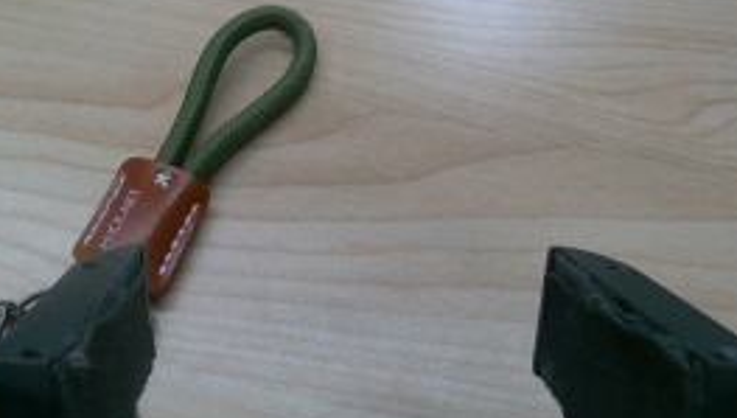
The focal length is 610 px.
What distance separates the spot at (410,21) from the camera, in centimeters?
Maybe 20 cm.
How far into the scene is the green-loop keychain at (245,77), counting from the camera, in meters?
Looks like 0.19 m.
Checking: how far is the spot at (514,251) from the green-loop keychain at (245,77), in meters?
Estimated: 0.09 m.
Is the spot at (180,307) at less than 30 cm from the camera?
Yes
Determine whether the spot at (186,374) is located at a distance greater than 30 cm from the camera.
No
